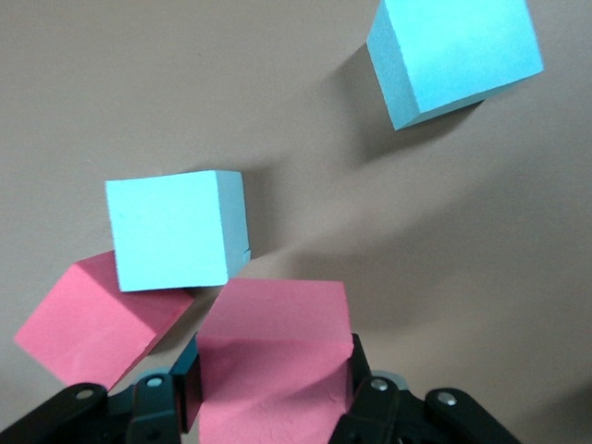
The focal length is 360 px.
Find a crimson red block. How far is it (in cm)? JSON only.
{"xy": [273, 351], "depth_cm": 13.4}
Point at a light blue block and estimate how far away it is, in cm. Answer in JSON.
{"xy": [177, 232], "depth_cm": 18.4}
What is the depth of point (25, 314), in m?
0.262
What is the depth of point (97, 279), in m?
0.195
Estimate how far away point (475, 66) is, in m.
0.169
